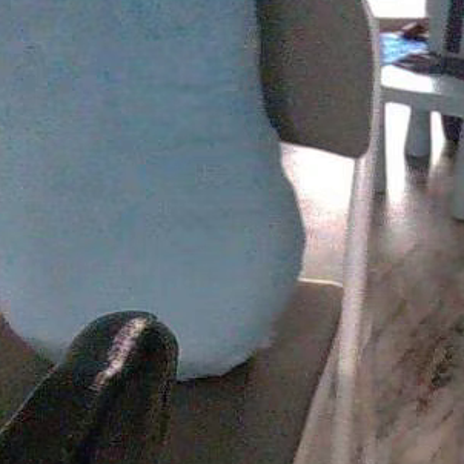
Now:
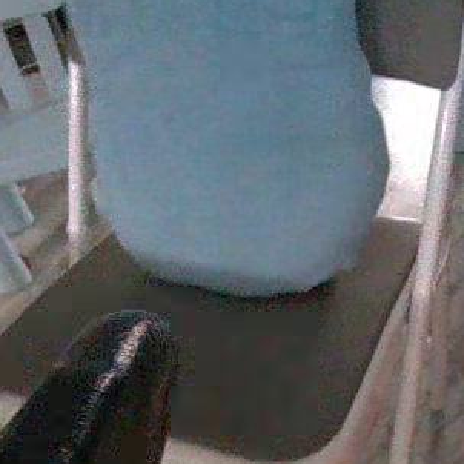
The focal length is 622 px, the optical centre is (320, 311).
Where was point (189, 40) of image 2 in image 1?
[79, 111]
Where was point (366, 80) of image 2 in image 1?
[276, 152]
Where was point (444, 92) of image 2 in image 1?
[358, 159]
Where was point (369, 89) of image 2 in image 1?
[280, 162]
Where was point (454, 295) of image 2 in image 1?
[377, 343]
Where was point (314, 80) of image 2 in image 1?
[219, 152]
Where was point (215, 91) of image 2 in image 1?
[111, 165]
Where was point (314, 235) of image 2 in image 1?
[228, 315]
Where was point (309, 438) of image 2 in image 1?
out of view
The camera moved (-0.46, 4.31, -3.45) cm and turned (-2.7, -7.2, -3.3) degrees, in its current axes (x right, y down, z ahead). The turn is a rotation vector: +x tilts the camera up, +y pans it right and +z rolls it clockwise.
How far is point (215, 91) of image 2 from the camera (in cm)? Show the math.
Match in image 1: (111, 165)
Lens distortion: small
With the camera's turn undone = (111, 165) rotated by (2.7, 7.2, 3.3) degrees = (202, 130)
Shift in y = 130 − 91 = 39 px
Pixels from centre = 130 − 311 = -181 px
Depth = (focal length × move down − pixels from centre × move ahead) ÷ shift = (622 × 4.31 − (-181) × (-3.45)) ÷ 39 = (2680.82 − 624.45) ÷ 39 = 2056.37 ÷ 39 = 52.7 cm
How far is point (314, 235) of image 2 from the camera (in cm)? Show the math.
Match in image 1: (228, 315)
Lens distortion: small
With the camera's turn undone = (228, 315) rotated by (2.7, 7.2, 3.3) degrees = (308, 283)
Shift in y = 283 − 235 = 48 px
Pixels from centre = 283 − 311 = -28 px
Depth = (focal length × move down − pixels from centre × move ahead) ÷ shift = (622 × 4.31 − (-28) × (-3.45)) ÷ 48 = (2680.82 − 96.6) ÷ 48 = 2584.22 ÷ 48 = 53.8 cm
